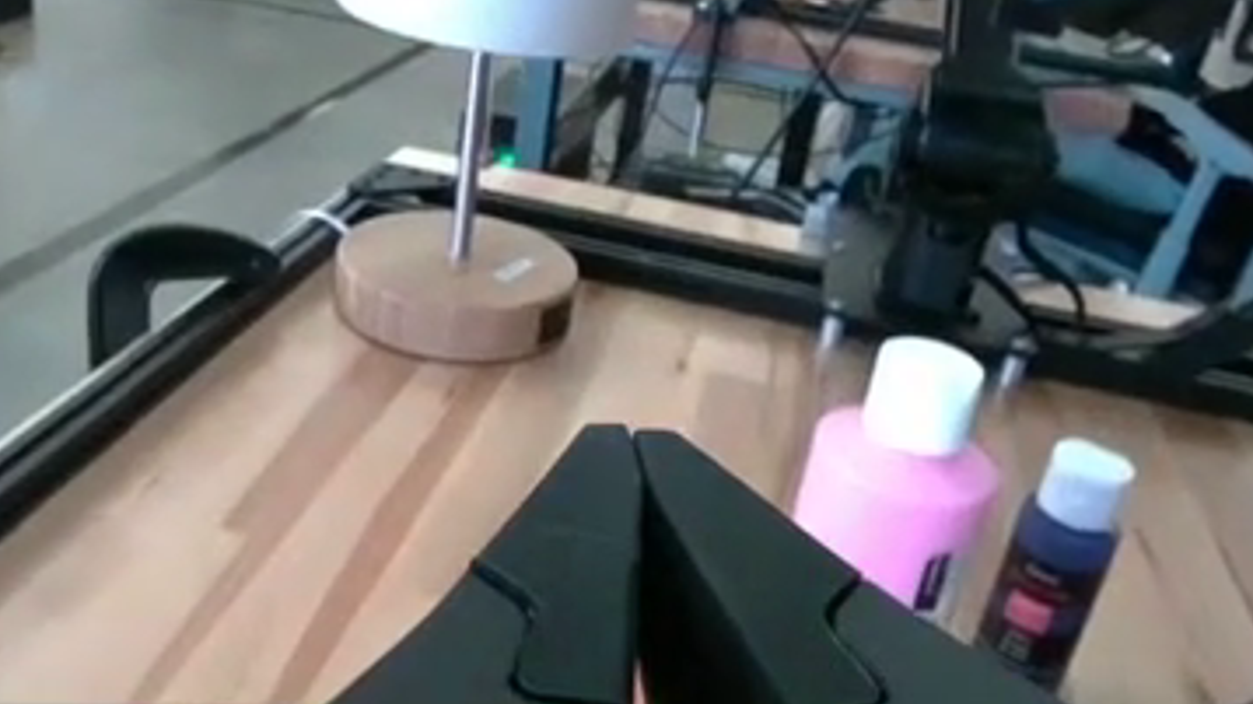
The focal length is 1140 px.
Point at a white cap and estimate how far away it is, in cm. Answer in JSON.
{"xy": [922, 397], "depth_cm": 29.4}
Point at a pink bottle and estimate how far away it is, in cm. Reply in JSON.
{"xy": [897, 481], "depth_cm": 29.4}
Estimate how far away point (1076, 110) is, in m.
1.938
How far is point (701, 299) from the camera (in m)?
0.715
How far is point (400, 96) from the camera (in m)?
4.159
